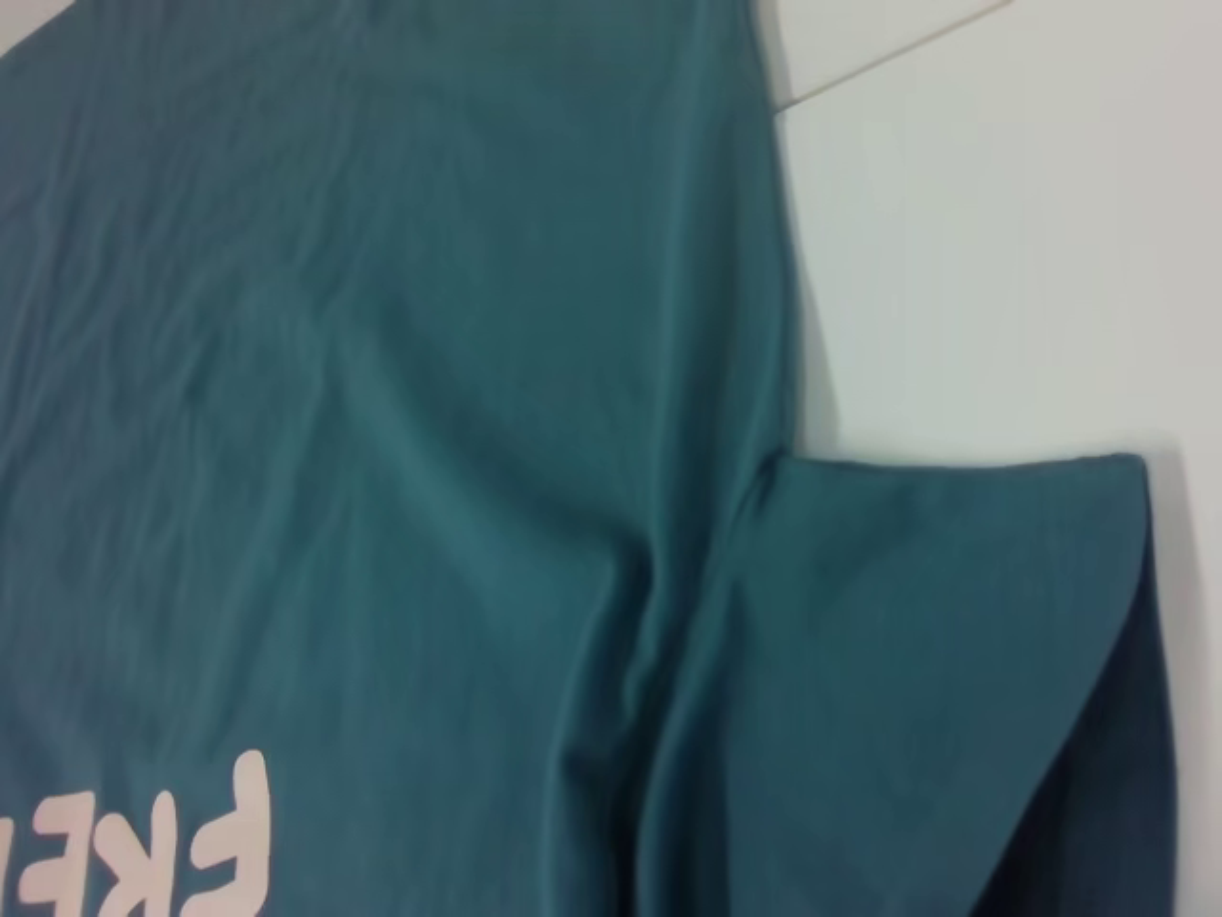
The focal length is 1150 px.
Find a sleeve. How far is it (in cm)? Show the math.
Location: (919, 725)
Edge pixels: (676, 686), (1165, 686)
Size in the image = 1165 - 676 = 489 px
Actual size: about 9.7 cm
Depth = focal length * actual size / size in the image = 1150 * 9.7 / 489 = 22.8 cm
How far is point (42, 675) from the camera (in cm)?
39.5
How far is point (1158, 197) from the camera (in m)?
0.253
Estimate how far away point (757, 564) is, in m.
0.261
